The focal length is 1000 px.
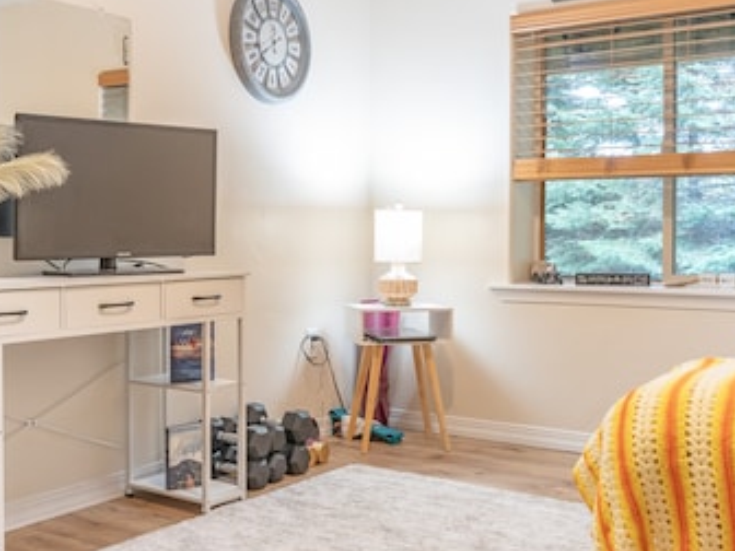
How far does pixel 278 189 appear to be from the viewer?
4.65 meters

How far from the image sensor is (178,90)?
13.2ft

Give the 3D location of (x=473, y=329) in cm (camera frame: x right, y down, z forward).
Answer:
(52, 27, 502)

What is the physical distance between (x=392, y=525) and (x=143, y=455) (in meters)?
1.10

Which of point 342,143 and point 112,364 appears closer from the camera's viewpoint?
point 112,364

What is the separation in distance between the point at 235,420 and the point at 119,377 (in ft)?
1.86

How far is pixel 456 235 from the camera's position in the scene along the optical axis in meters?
5.05

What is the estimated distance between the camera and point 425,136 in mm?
5137

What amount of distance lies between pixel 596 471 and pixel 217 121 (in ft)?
8.35

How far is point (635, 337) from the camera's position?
180 inches

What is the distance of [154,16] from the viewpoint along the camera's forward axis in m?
3.90

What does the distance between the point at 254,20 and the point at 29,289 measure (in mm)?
1998

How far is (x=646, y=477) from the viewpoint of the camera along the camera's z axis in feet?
6.84

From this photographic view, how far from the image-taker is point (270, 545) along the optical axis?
3209mm

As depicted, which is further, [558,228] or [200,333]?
[558,228]

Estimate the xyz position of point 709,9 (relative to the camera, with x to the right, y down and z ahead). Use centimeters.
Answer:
(147, -114, 442)

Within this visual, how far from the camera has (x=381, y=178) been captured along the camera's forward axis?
5.29 meters

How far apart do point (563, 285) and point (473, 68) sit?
45.3 inches

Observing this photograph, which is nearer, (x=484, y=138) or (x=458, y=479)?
(x=458, y=479)

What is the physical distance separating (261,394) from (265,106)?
4.33 ft

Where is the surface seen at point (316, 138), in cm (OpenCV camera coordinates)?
(-25, -67, 489)
